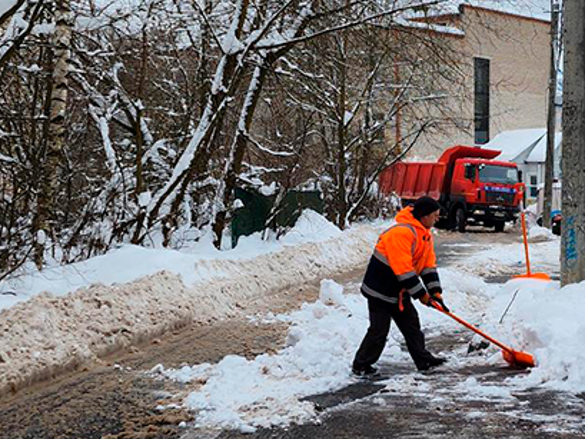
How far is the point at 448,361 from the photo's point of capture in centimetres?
966

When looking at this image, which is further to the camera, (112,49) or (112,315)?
(112,49)

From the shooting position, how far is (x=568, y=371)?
27.8ft

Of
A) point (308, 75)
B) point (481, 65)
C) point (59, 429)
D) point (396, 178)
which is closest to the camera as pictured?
point (59, 429)

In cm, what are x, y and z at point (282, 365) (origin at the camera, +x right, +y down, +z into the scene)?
(-8, 130, 941)

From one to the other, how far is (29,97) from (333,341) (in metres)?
6.03

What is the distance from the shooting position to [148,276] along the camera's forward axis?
12222 mm

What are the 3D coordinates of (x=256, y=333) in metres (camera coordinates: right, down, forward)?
(-0.39, 1.26, 11.71)

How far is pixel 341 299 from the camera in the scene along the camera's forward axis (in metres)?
12.4

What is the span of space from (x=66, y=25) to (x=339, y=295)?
4231mm

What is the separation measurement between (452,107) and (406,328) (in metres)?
38.8

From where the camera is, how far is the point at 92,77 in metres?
15.2

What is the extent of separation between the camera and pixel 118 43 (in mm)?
14631

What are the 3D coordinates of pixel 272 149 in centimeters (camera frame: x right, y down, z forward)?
(-44, -160, 2464)

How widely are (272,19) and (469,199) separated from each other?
80.1ft

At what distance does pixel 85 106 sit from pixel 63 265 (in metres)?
3.55

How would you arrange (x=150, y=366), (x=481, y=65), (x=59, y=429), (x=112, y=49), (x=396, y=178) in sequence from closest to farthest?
(x=59, y=429)
(x=150, y=366)
(x=112, y=49)
(x=396, y=178)
(x=481, y=65)

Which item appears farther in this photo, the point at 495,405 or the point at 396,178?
the point at 396,178

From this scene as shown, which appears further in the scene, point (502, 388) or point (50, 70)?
point (50, 70)

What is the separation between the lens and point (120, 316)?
10.9 meters

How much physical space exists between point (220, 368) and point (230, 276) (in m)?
5.53

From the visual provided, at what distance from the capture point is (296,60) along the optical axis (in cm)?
2104

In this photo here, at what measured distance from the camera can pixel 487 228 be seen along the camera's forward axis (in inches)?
1586
